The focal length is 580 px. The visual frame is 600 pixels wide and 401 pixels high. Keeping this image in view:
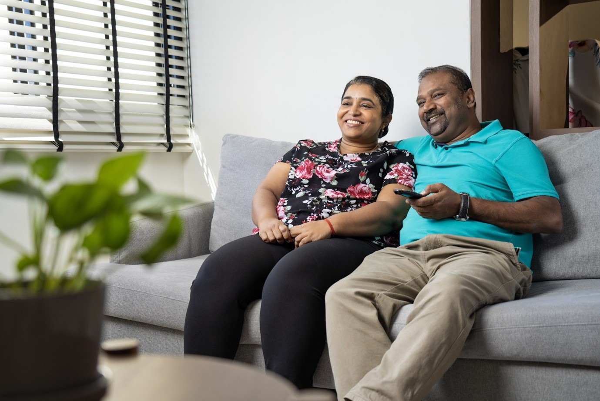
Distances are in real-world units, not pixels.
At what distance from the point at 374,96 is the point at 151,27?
1476 mm

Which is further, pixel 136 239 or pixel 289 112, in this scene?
pixel 289 112

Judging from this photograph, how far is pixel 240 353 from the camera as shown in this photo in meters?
1.69

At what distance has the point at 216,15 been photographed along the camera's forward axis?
3.04m

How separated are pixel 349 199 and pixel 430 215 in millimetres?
315

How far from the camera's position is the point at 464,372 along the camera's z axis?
1433 mm

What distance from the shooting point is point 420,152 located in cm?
204

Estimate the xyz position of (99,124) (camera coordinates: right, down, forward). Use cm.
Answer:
(-96, -36, 277)

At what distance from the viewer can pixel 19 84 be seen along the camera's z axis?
2.49 meters

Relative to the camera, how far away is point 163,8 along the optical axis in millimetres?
3041

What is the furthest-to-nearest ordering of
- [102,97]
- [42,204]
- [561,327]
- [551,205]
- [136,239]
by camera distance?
[102,97] → [136,239] → [551,205] → [561,327] → [42,204]

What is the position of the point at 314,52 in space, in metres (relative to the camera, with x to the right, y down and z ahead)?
(0.07, -0.69, 2.71)

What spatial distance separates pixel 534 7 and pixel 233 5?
149cm

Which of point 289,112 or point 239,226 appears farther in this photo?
point 289,112

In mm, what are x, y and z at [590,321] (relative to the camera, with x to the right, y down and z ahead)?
(641, 265, 1268)

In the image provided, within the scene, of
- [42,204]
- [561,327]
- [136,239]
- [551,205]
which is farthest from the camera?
[136,239]

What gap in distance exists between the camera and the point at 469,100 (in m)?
1.99

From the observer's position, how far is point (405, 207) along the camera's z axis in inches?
74.7

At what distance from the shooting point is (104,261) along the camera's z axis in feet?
8.86

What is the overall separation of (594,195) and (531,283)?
0.33 m

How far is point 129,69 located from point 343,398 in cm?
222

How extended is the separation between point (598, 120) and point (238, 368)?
2.12 metres

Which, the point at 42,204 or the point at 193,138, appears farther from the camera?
the point at 193,138
